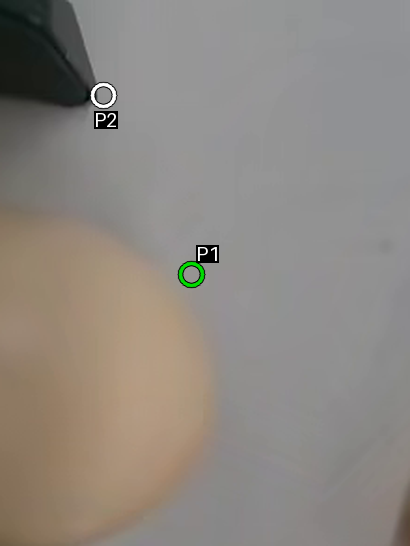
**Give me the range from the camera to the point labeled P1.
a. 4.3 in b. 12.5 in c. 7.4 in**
a.

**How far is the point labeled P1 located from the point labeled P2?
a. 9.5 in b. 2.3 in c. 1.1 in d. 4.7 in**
c.

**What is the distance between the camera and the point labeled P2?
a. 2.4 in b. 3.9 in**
b.

